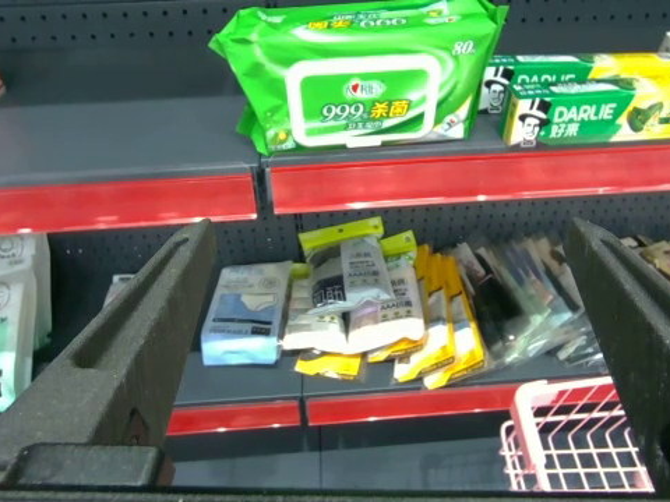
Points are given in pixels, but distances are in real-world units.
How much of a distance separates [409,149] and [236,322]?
1.444ft

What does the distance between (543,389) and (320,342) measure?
0.352 metres

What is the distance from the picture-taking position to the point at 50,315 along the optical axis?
73.9cm

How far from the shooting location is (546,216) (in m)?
0.801

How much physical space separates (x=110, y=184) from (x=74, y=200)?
35 millimetres

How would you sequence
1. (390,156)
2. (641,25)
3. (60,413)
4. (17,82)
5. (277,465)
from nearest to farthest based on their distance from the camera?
(60,413) < (390,156) < (17,82) < (641,25) < (277,465)

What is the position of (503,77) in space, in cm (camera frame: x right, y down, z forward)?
(14.5, -15.0, 38.7)

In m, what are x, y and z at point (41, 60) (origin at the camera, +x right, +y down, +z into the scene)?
(-0.349, -0.227, 0.553)

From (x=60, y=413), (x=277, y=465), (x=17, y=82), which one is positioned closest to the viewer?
(x=60, y=413)

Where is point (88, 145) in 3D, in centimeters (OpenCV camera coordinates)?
(-22.0, -9.5, 41.7)

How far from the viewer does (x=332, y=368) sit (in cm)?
68.2

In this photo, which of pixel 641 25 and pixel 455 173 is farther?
pixel 641 25

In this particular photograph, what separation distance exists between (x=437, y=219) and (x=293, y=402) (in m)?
0.384

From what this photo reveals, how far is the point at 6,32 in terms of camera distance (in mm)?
561

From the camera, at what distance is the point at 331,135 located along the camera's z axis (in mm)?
364

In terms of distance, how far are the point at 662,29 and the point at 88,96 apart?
74.2cm

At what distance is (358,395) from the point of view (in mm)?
658

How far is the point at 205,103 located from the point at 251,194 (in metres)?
0.143

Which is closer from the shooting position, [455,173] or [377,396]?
[455,173]

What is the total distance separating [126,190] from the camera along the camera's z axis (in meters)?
0.385

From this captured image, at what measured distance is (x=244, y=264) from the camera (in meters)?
0.826

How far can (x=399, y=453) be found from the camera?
3.102ft

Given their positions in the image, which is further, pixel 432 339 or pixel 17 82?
pixel 432 339
